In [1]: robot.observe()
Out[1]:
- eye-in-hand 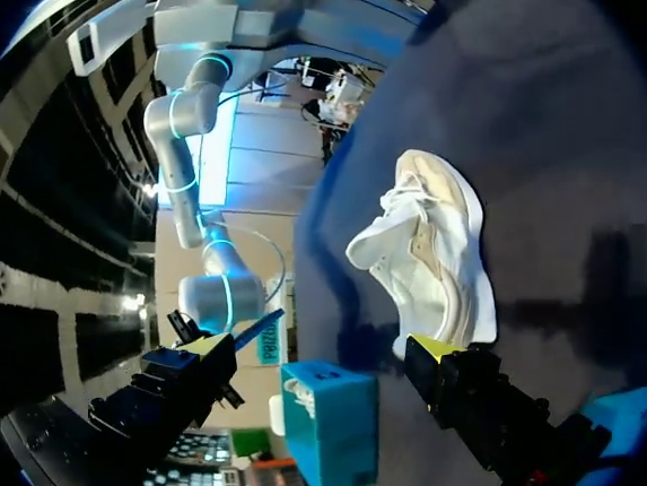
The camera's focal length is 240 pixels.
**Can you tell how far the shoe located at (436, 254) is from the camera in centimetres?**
22.0 cm.

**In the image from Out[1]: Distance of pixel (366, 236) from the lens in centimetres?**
22.6 cm.

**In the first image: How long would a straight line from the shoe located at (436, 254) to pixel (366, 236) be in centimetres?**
7.4 cm.

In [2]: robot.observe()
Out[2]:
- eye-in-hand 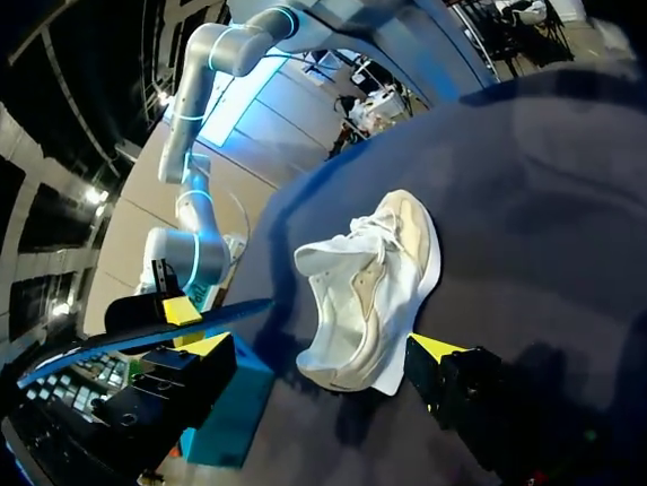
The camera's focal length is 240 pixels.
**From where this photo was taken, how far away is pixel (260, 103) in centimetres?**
223.3 cm.

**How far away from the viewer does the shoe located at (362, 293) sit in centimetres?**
23.1 cm.

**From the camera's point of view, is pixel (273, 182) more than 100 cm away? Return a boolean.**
True

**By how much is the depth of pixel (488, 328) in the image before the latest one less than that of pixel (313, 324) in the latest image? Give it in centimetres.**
23.1 cm.

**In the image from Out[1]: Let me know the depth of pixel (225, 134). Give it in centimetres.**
180.4 cm.

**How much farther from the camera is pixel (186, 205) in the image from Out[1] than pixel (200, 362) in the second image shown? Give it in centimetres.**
51.0 cm.

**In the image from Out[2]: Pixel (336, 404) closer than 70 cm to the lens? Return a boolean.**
True

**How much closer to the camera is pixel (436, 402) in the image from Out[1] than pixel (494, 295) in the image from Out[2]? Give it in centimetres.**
14.4 cm.

